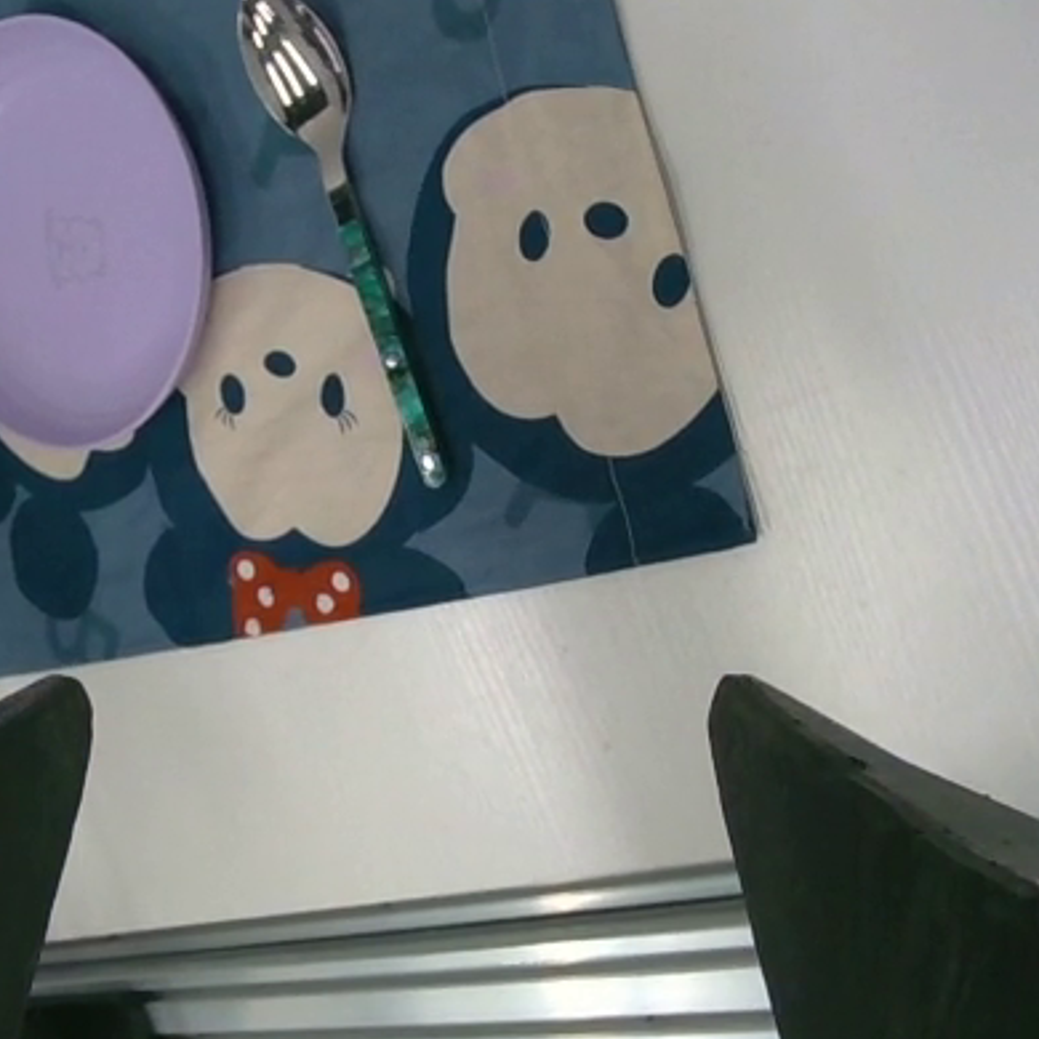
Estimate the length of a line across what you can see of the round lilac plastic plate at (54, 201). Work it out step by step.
Physical span ≈ 19.8 cm
Edge pixels: (40, 18), (69, 446)
Span in the image = √((69 − 40)² + (446 − 18)²) = 429 px
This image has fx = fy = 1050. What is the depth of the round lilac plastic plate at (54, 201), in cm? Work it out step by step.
Depth = focal length × physical span / span in the image = 1050 × 19.8 / 429 = 48.5 cm
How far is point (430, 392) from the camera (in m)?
0.443
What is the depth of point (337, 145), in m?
0.430
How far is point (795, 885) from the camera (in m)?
0.116
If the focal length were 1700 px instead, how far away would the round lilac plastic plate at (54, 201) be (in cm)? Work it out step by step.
Depth = focal length × physical span / span in the image = 1700 × 19.8 / 429 = 78.5 cm
